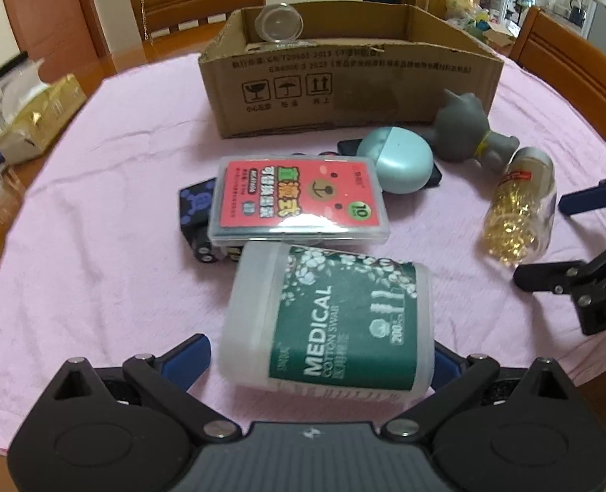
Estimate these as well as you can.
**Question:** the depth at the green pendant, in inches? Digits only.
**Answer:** green pendant not found

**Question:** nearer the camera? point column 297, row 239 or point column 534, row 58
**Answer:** point column 297, row 239

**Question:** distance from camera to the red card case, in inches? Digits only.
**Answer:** 6.0

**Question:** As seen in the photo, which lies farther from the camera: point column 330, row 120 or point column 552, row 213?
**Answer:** point column 330, row 120

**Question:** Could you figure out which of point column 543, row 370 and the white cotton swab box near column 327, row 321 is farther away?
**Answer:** white cotton swab box near column 327, row 321

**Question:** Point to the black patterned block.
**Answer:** column 196, row 208

